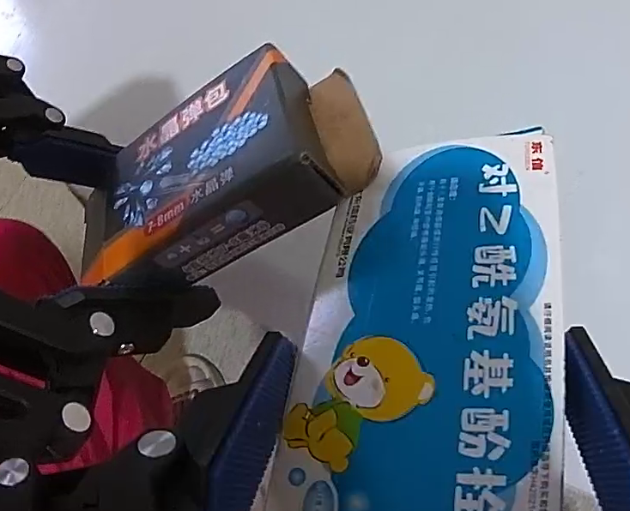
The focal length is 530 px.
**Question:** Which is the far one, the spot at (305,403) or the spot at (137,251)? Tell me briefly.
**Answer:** Probably the spot at (137,251).

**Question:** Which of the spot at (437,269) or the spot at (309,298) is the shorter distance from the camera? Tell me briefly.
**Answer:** The nearer one is the spot at (437,269).

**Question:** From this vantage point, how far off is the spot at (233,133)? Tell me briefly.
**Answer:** Estimated at 13.6 cm.

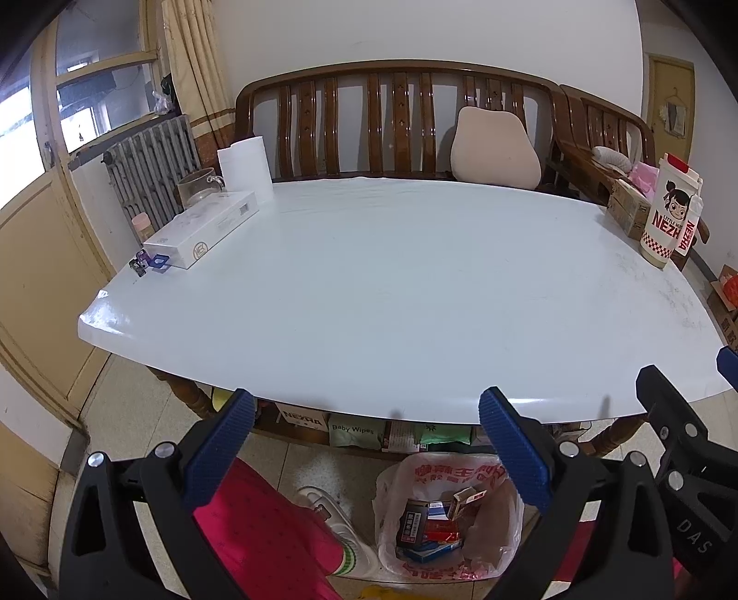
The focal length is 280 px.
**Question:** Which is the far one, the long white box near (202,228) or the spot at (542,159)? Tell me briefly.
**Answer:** Probably the spot at (542,159).

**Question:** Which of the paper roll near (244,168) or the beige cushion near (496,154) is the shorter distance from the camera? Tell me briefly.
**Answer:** The nearer one is the paper roll.

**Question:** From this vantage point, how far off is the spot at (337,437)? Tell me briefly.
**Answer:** Estimated at 47.6 cm.

